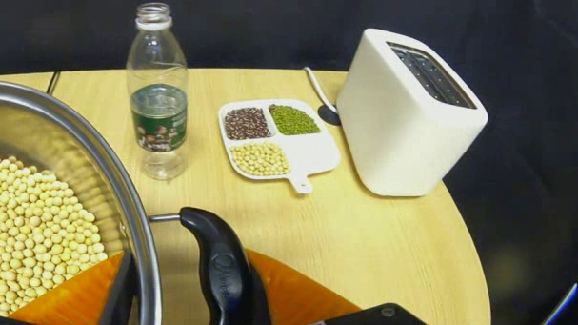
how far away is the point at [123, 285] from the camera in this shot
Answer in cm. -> 9.6 cm
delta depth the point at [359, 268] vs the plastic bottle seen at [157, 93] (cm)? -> 8.0 cm
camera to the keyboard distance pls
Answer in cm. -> There isn't a keyboard in this view.
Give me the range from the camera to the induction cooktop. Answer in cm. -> I don't see the induction cooktop anywhere in the frame.
